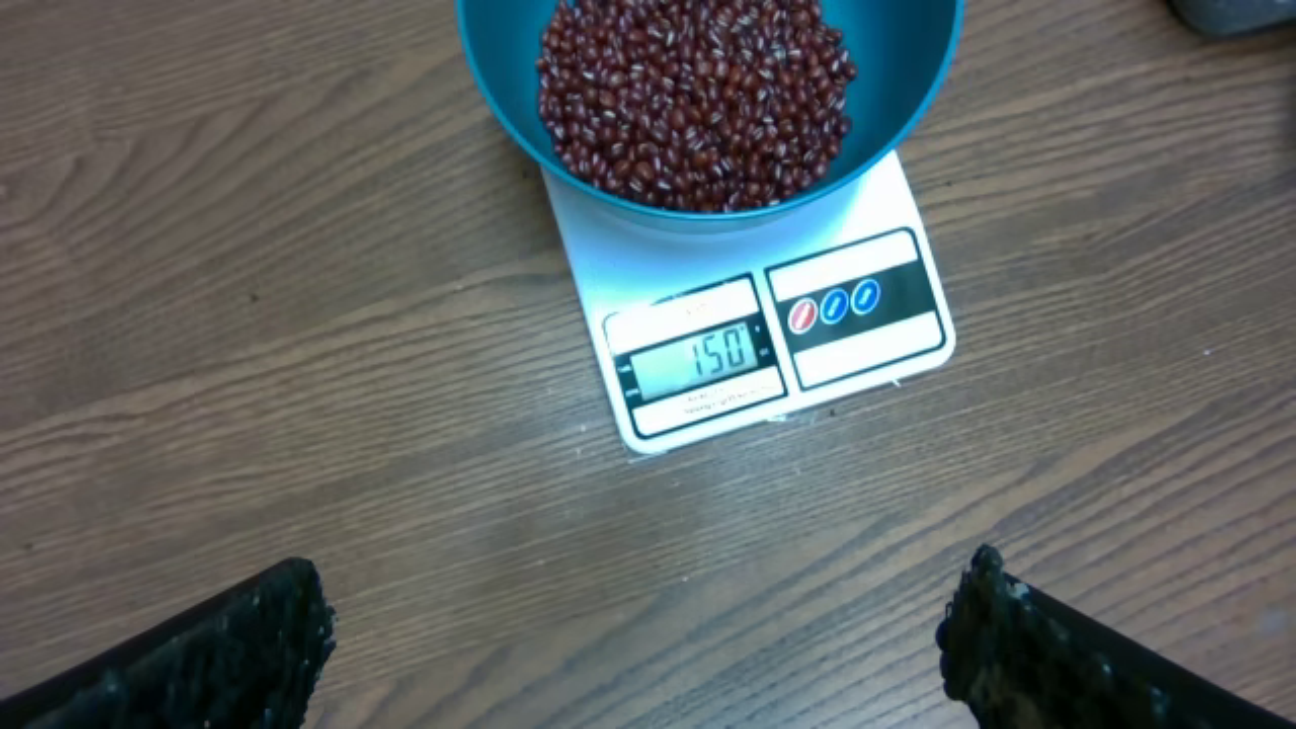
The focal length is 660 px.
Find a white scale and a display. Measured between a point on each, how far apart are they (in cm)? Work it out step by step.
White scale: pixel (762, 320), depth ≈ 28.3 cm
Display: pixel (709, 355), depth ≈ 28.4 cm
Offset in the image plane ≈ 2.7 cm
Depth offset = 28.4 - 28.3 = 0.1 cm
Total distance = √(offset in the image plane² + depth offset²) = √(2.7² + 0.1²) = 2.7 cm
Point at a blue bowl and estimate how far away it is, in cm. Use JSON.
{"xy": [902, 31], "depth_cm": 23.6}
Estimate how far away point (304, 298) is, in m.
0.306
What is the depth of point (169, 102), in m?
0.321
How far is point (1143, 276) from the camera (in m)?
0.302
